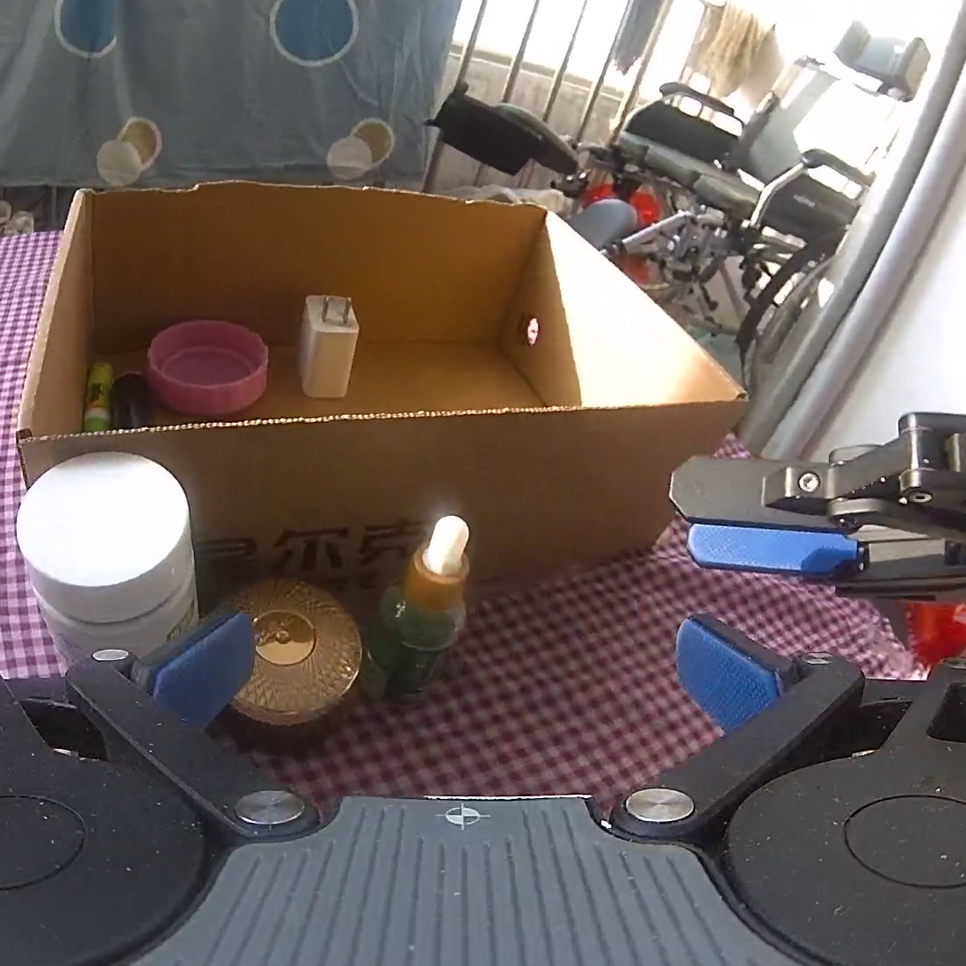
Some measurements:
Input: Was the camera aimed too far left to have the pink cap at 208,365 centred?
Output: no
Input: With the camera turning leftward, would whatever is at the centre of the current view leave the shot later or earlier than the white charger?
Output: earlier
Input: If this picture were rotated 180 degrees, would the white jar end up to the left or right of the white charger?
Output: right
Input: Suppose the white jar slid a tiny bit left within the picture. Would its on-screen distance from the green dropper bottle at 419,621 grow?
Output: yes
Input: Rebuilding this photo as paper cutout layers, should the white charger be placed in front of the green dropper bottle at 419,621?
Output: no
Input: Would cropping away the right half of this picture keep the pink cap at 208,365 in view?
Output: yes
